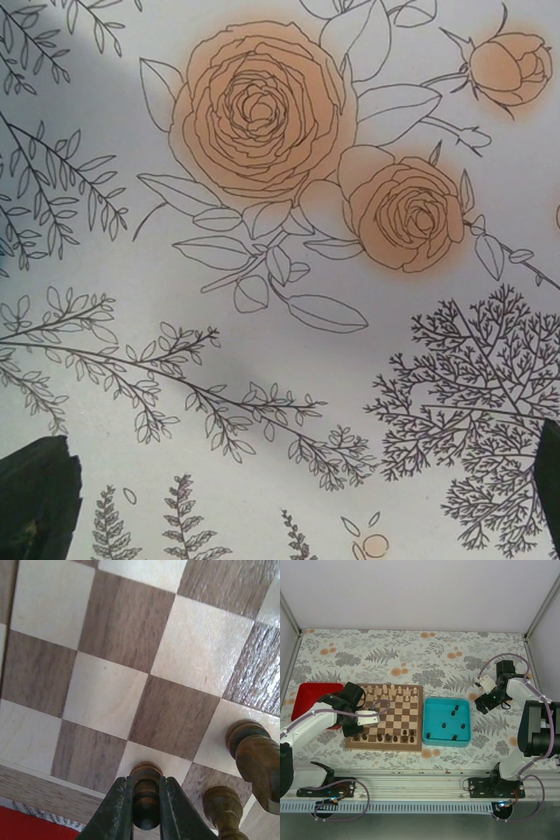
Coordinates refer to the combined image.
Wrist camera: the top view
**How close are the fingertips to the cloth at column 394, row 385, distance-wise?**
4 cm

